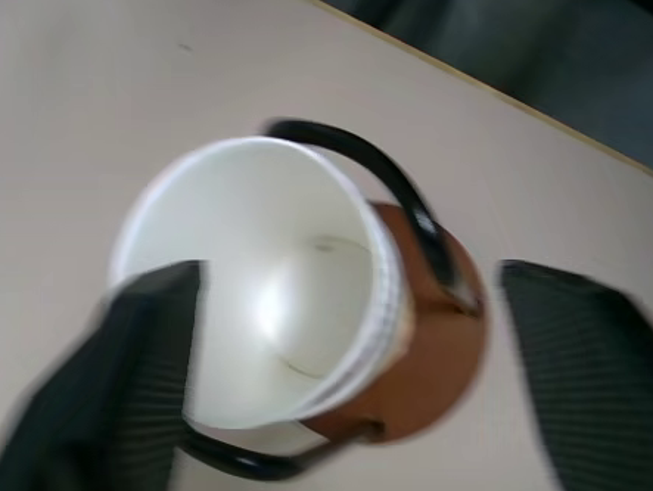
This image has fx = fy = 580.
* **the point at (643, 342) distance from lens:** 2.9 in
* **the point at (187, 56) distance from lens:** 12.1 in
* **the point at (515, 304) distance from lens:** 4.0 in
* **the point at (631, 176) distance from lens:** 9.4 in
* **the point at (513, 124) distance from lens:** 10.0 in
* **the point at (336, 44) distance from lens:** 11.3 in
